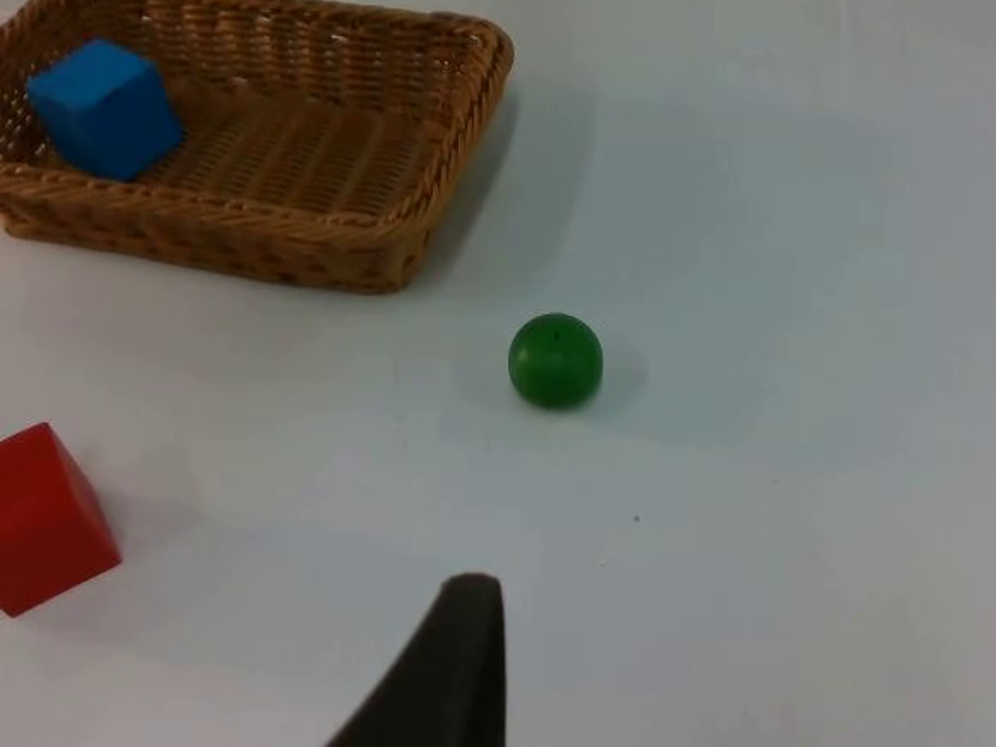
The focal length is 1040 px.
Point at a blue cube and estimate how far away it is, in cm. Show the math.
Pixel: (105, 107)
Opposite edges: (72, 51), (143, 170)
Apparent size = sqrt((143 - 72)**2 + (170 - 51)**2) = 139 px
True size ~ 7.2 cm
Depth = focal length * true size / apparent size = 1040 * 7.2 / 139 = 53.9 cm
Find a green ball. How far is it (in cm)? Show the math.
Pixel: (555, 359)
Opposite edges: (556, 313), (556, 409)
Apparent size = 409 - 313 = 96 px
True size ~ 4.3 cm
Depth = focal length * true size / apparent size = 1040 * 4.3 / 96 = 46.6 cm
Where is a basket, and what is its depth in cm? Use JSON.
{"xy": [344, 260], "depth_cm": 50.4}
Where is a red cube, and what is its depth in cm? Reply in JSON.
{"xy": [43, 516], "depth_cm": 39.7}
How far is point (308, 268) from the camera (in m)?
0.521
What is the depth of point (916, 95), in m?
0.615
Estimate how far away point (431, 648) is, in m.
0.097
